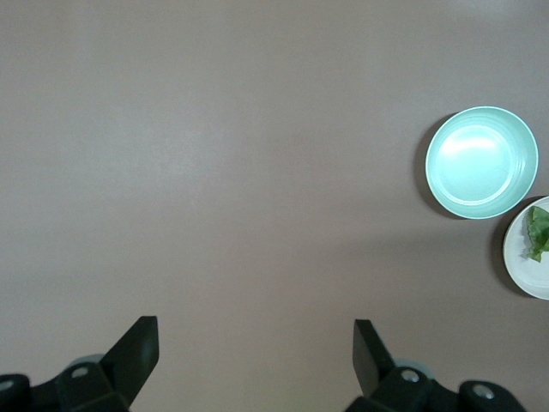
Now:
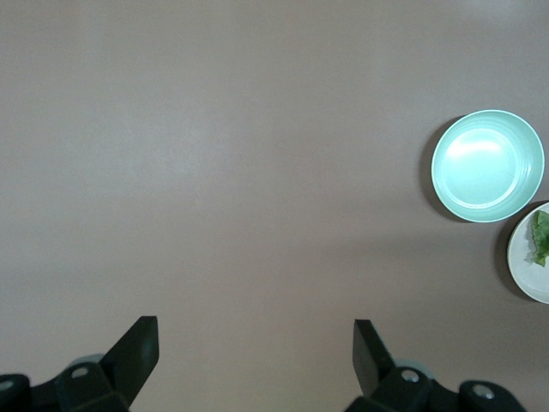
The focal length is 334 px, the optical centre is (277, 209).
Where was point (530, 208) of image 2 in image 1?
[525, 203]
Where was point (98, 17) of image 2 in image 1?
[91, 21]
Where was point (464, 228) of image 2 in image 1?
[459, 225]
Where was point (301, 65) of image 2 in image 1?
[294, 65]
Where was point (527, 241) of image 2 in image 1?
[522, 237]
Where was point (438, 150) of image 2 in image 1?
[432, 147]
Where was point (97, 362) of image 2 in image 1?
on the gripper
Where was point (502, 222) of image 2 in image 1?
[497, 218]
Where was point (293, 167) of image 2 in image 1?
[288, 167]
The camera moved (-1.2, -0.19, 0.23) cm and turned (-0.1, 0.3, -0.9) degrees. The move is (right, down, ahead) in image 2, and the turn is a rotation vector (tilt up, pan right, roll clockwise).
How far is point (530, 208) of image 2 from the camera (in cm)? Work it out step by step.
Match in image 1: (525, 203)
Lens distortion: small
With the camera's turn undone = (525, 203) rotated by (0.1, -0.3, 0.9) degrees = (522, 206)
Parallax in x = 522 - 530 = -8 px, too small to triangulate
Depth by eye ≈ 61.4 cm
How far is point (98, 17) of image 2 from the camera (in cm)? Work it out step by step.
Match in image 1: (91, 21)
Lens distortion: small
With the camera's turn undone = (91, 21) rotated by (0.1, -0.3, 0.9) degrees = (92, 17)
Parallax in x = 92 - 98 = -6 px, too small to triangulate
Depth by eye ≈ 58.7 cm
